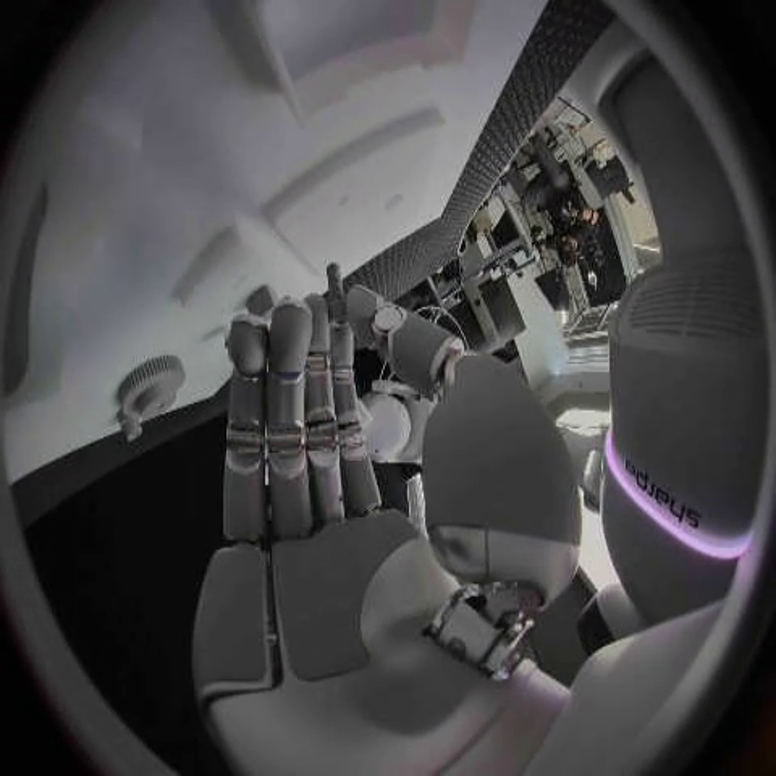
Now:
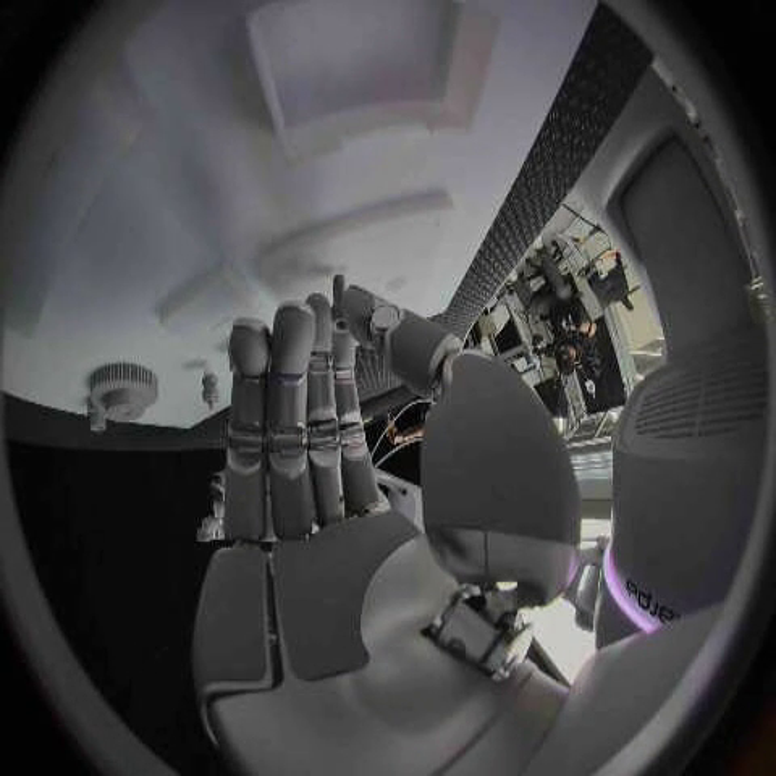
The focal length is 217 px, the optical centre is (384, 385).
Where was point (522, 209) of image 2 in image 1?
[512, 111]
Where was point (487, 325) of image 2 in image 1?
[482, 221]
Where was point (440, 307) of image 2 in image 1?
[436, 213]
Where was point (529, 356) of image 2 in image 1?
[528, 249]
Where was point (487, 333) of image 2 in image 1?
[483, 229]
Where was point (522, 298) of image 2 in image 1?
[517, 188]
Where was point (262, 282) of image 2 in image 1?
[275, 231]
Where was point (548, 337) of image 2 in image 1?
[548, 227]
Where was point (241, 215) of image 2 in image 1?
[251, 175]
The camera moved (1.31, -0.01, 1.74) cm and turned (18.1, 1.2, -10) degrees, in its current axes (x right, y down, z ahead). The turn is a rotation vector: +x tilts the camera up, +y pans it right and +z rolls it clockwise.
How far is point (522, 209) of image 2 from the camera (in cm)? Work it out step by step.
Match in image 1: (512, 111)
Lens distortion: too large to triangulate
Depth: about 13.6 cm
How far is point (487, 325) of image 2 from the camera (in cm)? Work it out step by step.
Match in image 1: (482, 221)
Lens distortion: too large to triangulate
Depth: about 130.1 cm
